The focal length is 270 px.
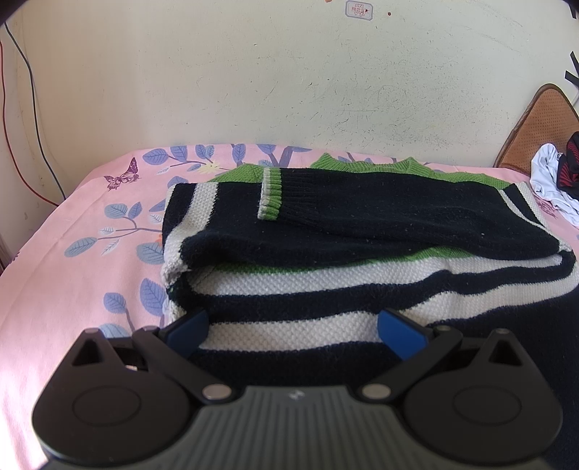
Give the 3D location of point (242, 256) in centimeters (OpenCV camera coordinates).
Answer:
(-3.4, 0.6, 16.4)

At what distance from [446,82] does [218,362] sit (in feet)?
1.323

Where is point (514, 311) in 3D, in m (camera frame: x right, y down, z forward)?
(0.149, 0.045, 0.138)

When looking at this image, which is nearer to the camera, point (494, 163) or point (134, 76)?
point (134, 76)

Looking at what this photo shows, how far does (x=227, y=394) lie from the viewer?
0.061 m

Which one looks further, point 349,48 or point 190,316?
point 349,48

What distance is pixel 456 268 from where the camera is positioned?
0.174m

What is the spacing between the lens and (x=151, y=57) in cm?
25.0

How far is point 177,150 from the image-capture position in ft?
1.113

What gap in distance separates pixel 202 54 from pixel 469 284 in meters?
0.370

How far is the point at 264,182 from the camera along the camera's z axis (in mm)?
227

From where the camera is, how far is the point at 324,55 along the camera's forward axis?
26.7cm

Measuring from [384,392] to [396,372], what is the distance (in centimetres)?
1.0

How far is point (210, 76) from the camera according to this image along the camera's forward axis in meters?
0.281

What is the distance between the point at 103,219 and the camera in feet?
0.782

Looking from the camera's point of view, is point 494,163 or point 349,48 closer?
point 349,48

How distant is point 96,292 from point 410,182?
0.948ft

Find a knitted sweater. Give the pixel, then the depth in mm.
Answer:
[362,286], 165 mm
